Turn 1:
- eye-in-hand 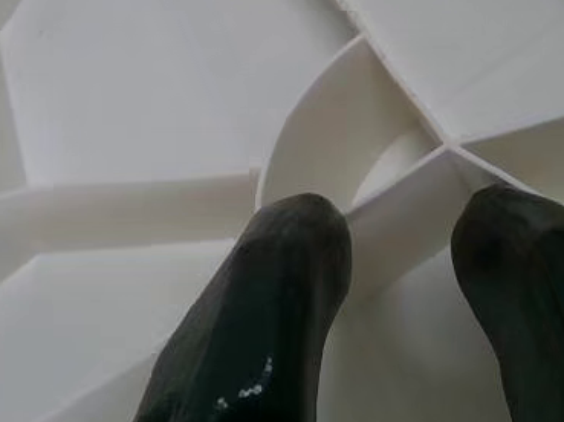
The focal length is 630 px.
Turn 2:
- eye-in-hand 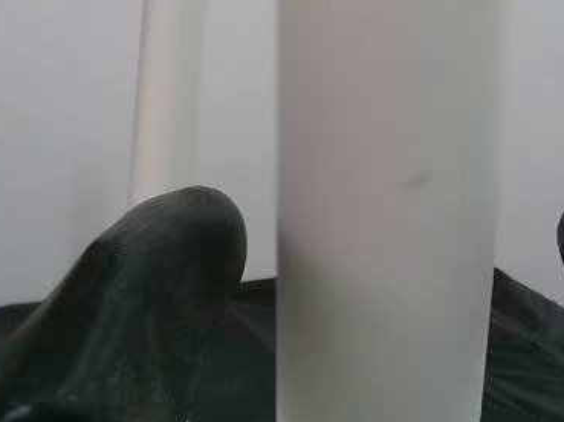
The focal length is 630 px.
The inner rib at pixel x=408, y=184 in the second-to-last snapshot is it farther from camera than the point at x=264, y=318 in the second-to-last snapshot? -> yes
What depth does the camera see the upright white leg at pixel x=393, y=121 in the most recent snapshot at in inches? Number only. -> 3.3
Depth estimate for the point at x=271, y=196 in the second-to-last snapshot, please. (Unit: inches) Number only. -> 4.8
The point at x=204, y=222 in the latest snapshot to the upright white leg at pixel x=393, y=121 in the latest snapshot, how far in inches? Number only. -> 1.1
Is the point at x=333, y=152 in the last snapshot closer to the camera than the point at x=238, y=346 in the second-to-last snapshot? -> no
